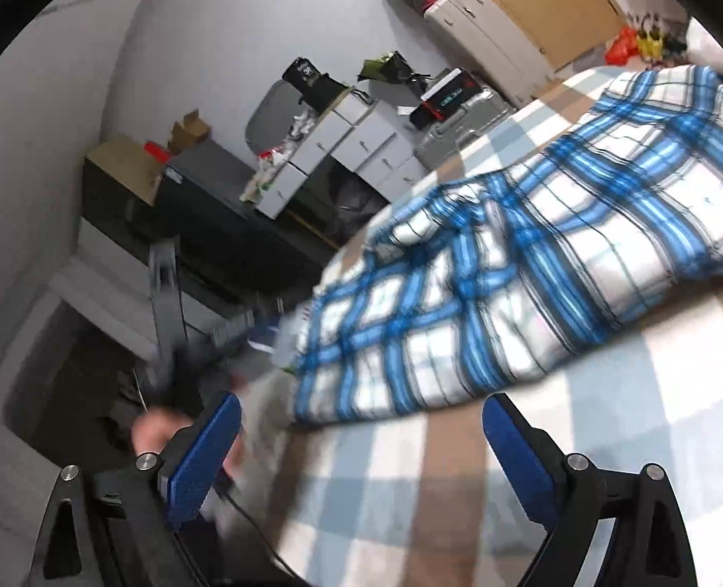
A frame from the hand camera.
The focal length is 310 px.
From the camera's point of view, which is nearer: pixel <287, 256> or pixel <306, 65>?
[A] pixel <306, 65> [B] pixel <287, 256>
A

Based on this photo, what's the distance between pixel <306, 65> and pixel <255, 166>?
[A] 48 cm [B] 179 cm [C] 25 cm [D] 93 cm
D

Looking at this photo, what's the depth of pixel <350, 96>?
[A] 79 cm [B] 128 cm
B

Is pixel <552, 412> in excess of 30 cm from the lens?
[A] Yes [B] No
B

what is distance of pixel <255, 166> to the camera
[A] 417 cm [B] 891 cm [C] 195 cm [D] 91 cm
C

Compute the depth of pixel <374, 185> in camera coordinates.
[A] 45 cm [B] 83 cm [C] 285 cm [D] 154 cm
D

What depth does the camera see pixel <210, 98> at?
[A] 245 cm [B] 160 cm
B

